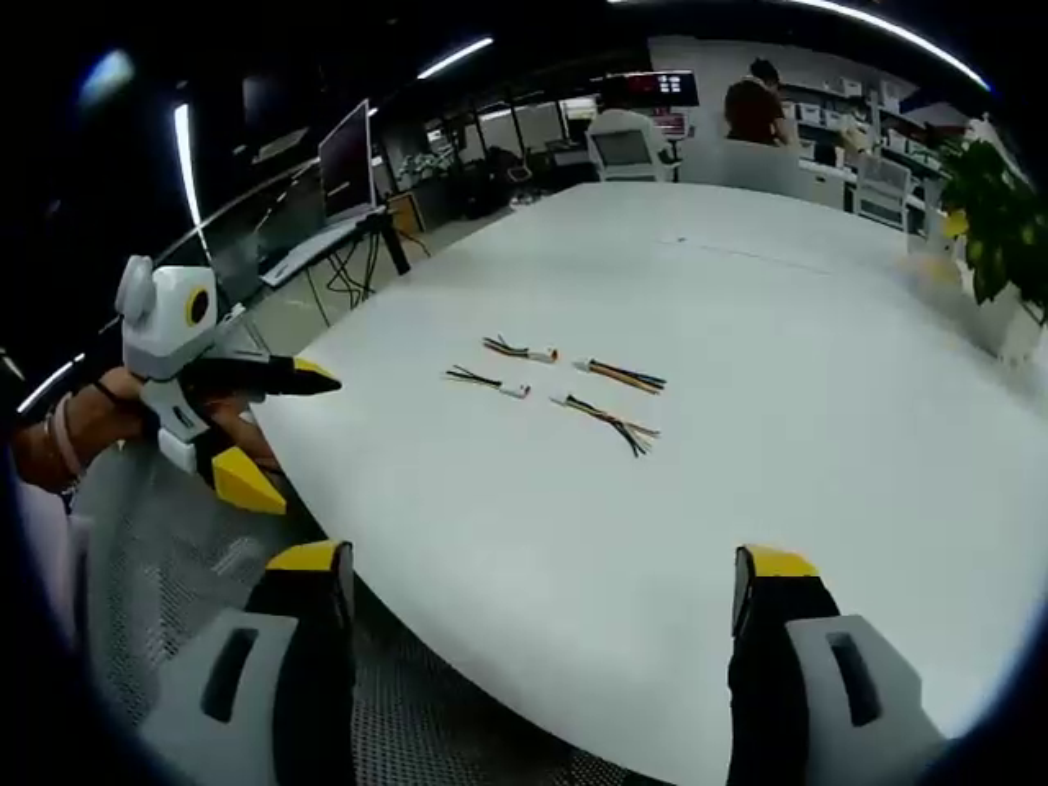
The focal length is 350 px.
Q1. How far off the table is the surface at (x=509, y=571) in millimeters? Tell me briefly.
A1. Its height is 0 mm.

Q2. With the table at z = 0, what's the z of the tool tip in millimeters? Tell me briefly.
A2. The tips are 64 mm up.

